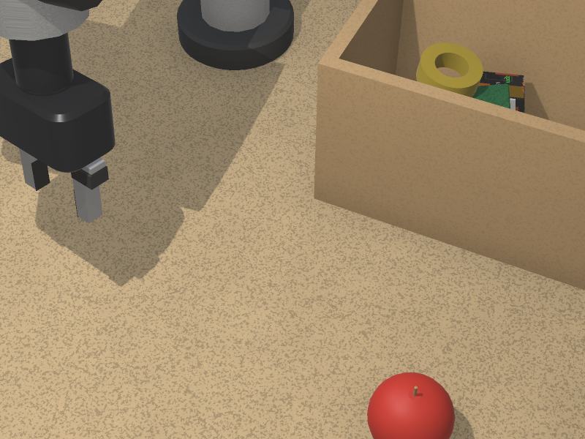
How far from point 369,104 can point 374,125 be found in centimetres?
2.3

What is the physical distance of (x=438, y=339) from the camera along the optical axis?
862 mm

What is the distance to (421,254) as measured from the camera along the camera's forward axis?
0.926m

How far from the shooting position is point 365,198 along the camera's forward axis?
94.0 centimetres

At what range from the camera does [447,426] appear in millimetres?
752

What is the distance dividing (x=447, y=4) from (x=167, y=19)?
356 millimetres

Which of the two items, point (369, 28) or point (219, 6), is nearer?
point (369, 28)

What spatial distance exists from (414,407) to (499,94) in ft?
1.035

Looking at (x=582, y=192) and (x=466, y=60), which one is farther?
(x=466, y=60)

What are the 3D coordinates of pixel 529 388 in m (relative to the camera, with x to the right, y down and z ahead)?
(0.199, 0.142, 0.828)

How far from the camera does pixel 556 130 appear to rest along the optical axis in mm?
791

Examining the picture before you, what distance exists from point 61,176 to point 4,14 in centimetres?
34.4

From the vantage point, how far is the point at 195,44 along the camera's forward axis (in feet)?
3.573

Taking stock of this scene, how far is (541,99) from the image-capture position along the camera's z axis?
100.6 centimetres

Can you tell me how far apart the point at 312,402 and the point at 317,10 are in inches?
21.14

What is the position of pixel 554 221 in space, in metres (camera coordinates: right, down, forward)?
(0.227, 0.002, 0.855)

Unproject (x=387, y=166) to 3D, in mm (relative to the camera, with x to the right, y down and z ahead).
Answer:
(87, -48, 897)

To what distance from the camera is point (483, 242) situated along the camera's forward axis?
0.912 metres

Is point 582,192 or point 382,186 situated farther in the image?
point 382,186

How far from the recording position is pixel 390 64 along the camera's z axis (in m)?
1.028

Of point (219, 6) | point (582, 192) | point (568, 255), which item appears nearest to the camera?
point (582, 192)

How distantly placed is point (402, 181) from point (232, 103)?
0.249 m

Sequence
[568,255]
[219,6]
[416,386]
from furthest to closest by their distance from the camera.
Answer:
[219,6], [568,255], [416,386]
